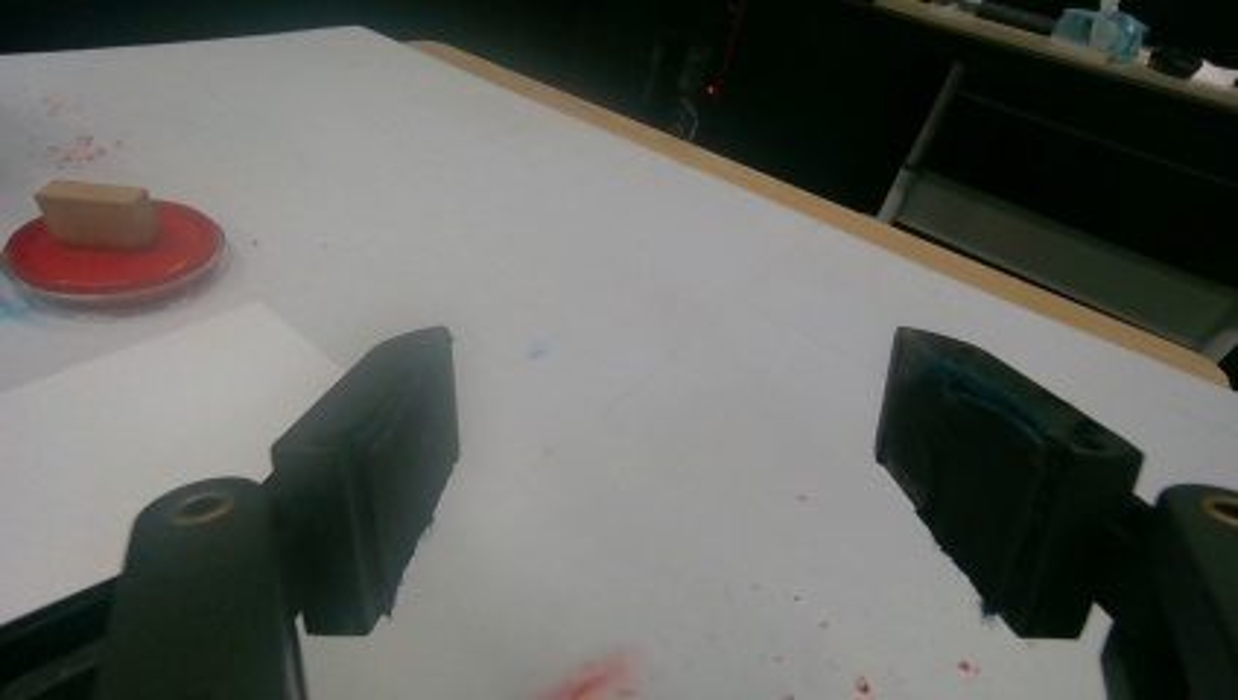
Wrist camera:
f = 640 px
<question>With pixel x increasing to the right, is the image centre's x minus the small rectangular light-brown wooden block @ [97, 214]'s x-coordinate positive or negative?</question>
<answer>positive</answer>
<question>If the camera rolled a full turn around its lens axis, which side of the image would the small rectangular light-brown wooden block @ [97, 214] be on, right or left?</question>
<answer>left</answer>
